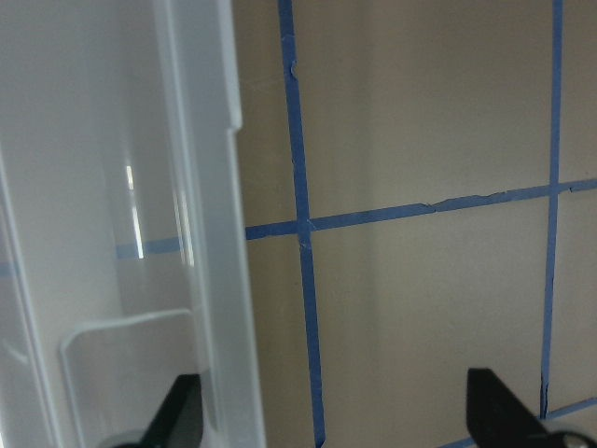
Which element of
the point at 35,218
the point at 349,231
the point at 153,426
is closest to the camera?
the point at 153,426

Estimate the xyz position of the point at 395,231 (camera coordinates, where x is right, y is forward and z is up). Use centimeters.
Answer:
(7.8, 35.4, -0.6)

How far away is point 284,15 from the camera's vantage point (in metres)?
0.298

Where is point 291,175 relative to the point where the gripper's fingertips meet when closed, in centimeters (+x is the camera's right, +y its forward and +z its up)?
(-1.8, 16.1, 9.4)

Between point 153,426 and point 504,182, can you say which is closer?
point 153,426

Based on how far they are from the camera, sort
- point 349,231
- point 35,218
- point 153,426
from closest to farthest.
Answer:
point 153,426 < point 35,218 < point 349,231

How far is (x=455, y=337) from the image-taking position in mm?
393

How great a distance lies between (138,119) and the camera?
286mm

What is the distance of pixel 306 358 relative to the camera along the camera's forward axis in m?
0.356

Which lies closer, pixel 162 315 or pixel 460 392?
pixel 162 315

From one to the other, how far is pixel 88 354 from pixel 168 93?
190 millimetres

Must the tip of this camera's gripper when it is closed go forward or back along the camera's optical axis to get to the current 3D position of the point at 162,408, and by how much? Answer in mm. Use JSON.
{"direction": "back", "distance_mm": 39}

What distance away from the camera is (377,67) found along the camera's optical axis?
0.323m

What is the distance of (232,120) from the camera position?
303 mm

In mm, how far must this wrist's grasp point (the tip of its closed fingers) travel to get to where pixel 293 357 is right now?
199

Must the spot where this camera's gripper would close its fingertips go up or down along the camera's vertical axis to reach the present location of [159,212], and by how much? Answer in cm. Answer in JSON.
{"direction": "up", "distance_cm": 6.6}

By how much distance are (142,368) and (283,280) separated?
0.122 meters

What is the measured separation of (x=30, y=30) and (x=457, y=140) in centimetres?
30.9

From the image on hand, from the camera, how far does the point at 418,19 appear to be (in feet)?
1.062

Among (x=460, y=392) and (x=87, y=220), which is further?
(x=460, y=392)

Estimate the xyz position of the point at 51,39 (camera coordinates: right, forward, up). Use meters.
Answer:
(-0.152, 0.263, 0.113)

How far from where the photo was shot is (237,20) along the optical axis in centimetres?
29.0

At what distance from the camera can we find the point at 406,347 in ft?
1.247

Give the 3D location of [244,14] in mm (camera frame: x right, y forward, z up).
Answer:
(-37, 291, 140)

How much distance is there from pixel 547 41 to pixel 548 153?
0.306 feet

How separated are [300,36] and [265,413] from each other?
29.3 cm

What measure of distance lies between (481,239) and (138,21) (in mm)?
315
